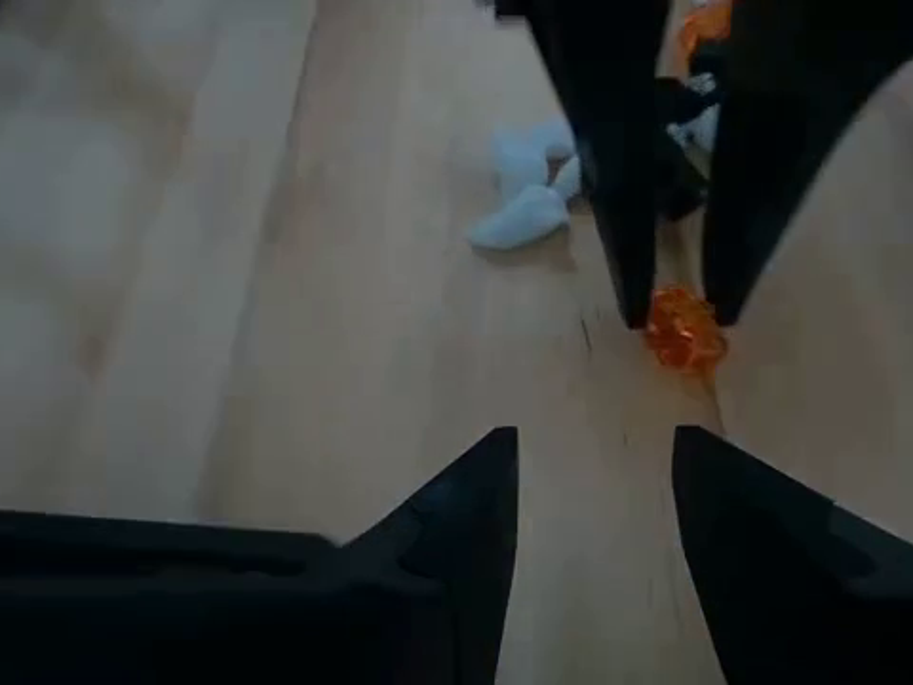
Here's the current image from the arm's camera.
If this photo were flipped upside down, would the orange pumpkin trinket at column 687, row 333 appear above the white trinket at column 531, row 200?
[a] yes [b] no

a

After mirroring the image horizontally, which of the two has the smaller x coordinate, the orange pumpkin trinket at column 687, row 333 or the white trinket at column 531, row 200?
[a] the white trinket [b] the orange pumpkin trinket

b

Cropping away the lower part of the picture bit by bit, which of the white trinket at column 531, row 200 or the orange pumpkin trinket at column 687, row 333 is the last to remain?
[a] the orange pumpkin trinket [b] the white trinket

b

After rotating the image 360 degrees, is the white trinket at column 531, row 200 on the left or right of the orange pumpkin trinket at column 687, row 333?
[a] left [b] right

a

